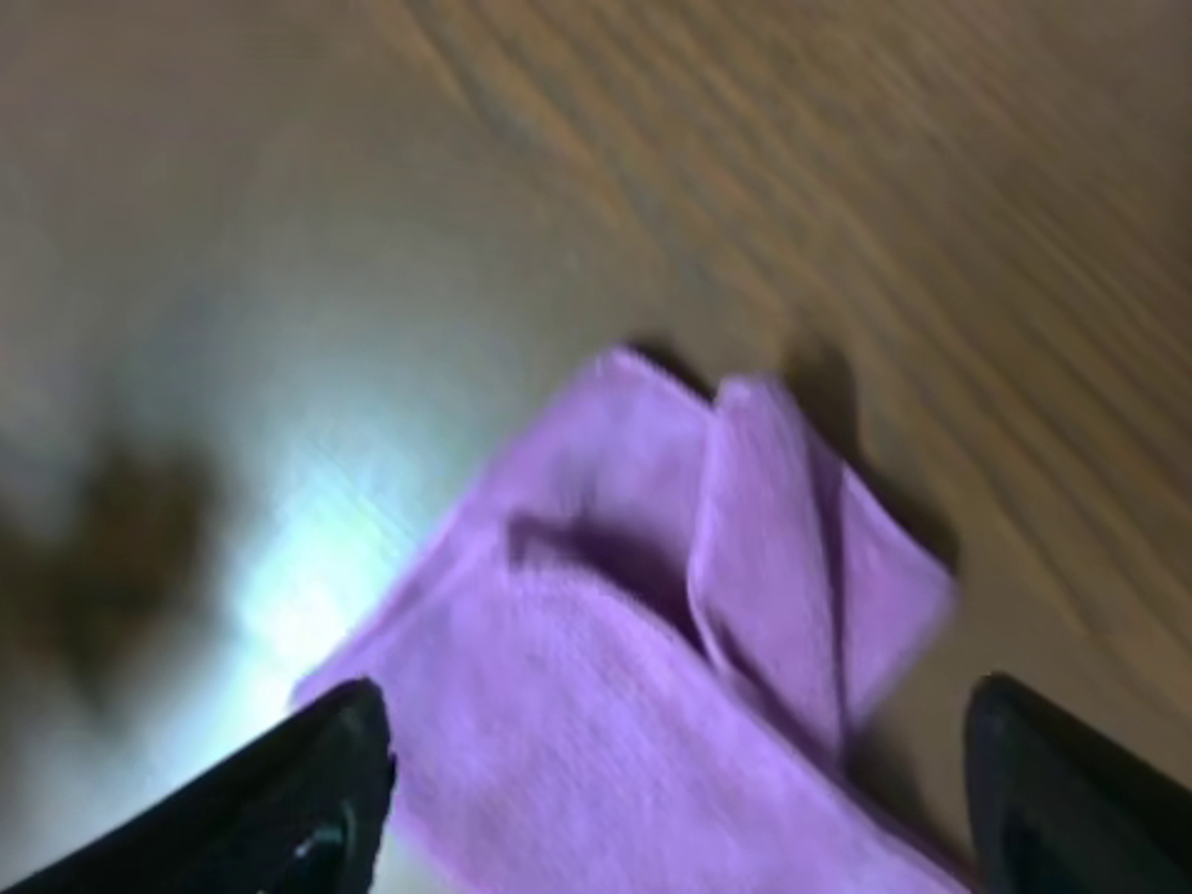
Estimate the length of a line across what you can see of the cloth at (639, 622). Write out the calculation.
Physical size ≈ 18.8 cm
Edges: (368, 622), (939, 622)
Size in the image = 939 - 368 = 571 px
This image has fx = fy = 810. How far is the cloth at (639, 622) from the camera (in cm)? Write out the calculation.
Distance = focal length * physical size / size in the image = 810 * 18.8 / 571 = 26.7 cm
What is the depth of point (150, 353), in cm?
26.7
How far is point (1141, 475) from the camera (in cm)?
25.6
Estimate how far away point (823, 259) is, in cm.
25.7
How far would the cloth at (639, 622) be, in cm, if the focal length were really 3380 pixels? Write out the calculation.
Distance = focal length * physical size / size in the image = 3380 * 18.8 / 571 = 111.3 cm
